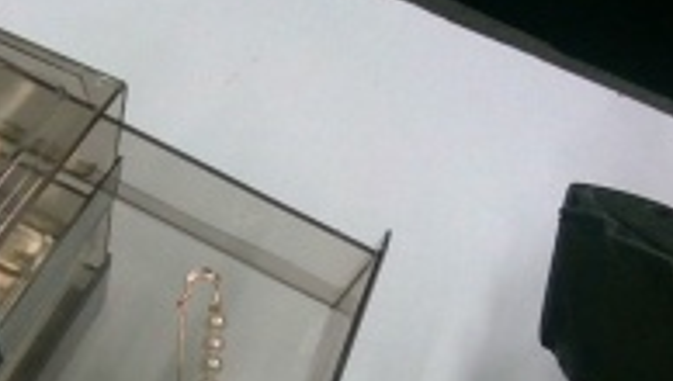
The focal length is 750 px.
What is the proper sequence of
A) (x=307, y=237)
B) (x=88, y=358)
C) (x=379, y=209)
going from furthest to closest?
(x=379, y=209) > (x=88, y=358) > (x=307, y=237)

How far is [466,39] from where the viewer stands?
0.399m

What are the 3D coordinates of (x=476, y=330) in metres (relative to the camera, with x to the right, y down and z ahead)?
(0.051, 0.053, 0.293)

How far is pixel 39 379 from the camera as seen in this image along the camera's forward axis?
0.227 meters

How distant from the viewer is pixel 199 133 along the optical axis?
0.310 metres

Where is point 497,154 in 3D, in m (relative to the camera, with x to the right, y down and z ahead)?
(0.070, -0.016, 0.356)

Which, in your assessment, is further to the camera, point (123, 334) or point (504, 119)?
point (504, 119)

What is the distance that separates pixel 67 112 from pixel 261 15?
21.1cm

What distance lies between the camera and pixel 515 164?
13.96 inches

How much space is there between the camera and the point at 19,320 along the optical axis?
16.1 centimetres

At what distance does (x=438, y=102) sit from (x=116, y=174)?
21.2cm

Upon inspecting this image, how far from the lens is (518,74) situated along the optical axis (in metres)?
0.394

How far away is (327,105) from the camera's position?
34.3cm

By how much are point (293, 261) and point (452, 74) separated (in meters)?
0.216

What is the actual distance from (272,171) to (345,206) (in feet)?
0.107

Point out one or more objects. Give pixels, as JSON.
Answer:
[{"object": "drawer", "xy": [282, 358]}]

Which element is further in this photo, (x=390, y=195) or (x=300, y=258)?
(x=390, y=195)

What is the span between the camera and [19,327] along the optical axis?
0.539ft
